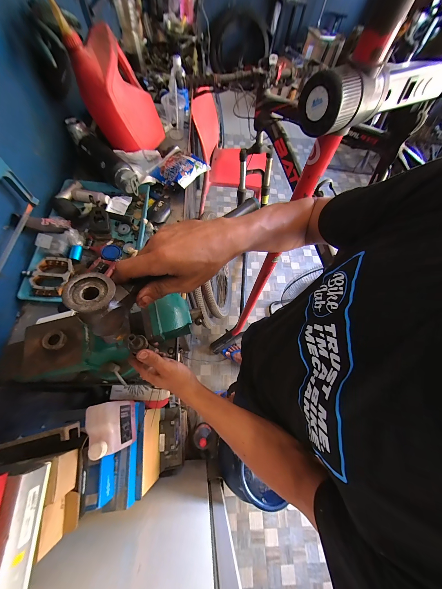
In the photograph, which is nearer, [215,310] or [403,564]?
[403,564]

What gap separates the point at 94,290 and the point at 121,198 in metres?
0.66

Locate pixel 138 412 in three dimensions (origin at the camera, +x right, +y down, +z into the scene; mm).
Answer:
(-290, 416, 736)

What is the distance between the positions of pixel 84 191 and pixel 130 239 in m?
0.23

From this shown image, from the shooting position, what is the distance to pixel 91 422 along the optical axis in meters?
0.55

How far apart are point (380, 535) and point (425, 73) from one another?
585 millimetres

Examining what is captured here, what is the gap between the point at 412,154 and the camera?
475mm

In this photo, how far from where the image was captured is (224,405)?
382mm

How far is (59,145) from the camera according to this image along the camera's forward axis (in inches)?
28.11

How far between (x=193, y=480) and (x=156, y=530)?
321mm

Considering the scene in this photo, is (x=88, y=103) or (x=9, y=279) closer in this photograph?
(x=9, y=279)

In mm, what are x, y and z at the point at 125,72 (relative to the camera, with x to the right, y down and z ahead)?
(-330, -767, 721)

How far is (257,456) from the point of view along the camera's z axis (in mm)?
337

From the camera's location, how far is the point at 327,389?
22.1 centimetres

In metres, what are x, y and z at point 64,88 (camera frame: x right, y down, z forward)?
(-0.503, -0.660, 0.671)

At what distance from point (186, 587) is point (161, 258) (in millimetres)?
638

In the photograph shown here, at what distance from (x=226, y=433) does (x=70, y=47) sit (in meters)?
1.02

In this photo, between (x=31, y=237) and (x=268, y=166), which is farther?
(x=268, y=166)

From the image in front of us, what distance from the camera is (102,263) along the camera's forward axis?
0.60m

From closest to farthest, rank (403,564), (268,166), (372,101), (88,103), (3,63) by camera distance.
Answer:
(403,564) → (372,101) → (3,63) → (88,103) → (268,166)

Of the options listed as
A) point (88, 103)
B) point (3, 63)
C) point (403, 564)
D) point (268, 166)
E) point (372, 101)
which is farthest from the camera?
point (268, 166)

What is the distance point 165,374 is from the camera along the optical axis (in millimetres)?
359

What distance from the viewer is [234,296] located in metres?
1.59
